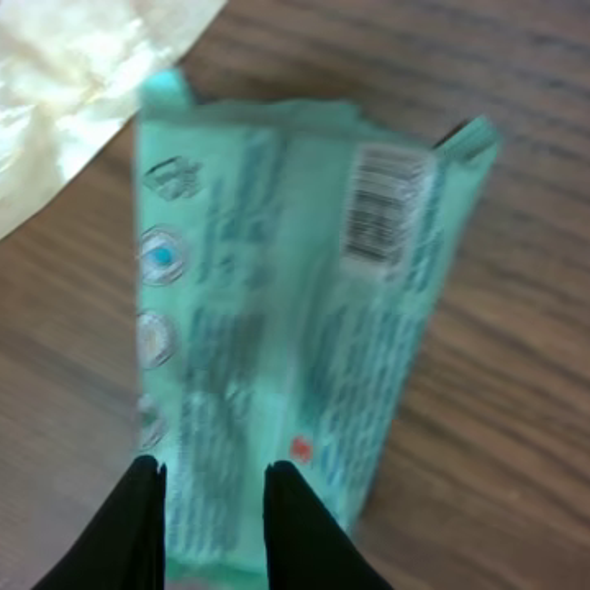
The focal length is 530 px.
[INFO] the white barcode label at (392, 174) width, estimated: 1.6 cm
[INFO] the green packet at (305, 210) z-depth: 11.8 cm
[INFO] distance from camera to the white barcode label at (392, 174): 11.2 cm
